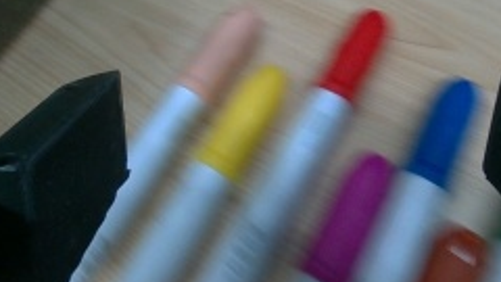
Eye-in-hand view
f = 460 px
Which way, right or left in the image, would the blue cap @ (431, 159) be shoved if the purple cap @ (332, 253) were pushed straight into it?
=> right
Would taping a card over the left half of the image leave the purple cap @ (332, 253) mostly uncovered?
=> yes
